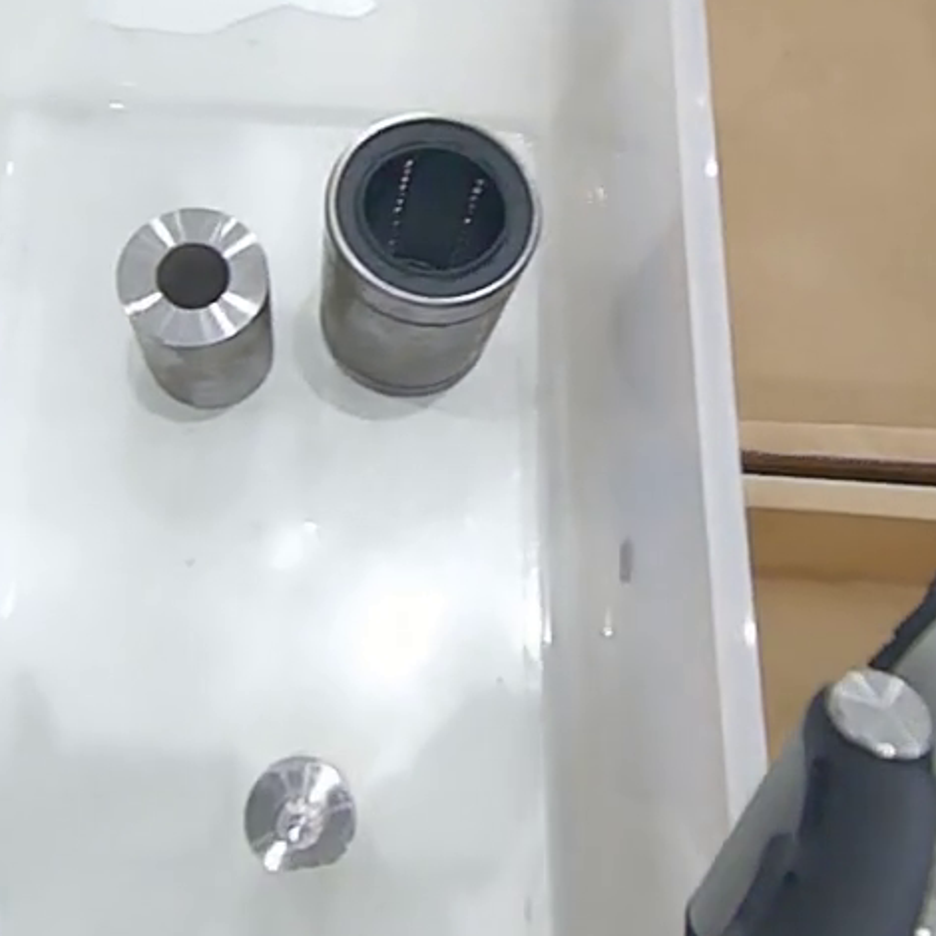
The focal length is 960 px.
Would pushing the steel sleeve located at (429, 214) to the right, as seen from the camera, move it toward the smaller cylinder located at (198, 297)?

no

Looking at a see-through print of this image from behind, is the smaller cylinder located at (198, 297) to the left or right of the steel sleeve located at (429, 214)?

right

